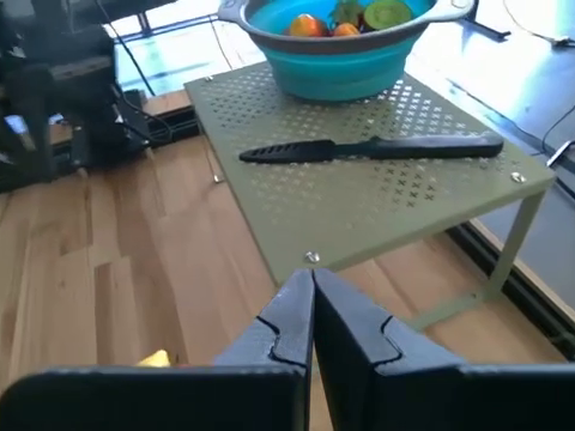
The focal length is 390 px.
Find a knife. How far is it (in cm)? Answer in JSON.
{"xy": [369, 149], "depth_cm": 32.8}
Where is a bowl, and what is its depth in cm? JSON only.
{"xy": [338, 54], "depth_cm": 32.4}
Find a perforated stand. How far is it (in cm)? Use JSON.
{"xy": [392, 180], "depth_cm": 30.8}
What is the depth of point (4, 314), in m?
0.437
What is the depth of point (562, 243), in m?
1.444
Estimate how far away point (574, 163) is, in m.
1.711
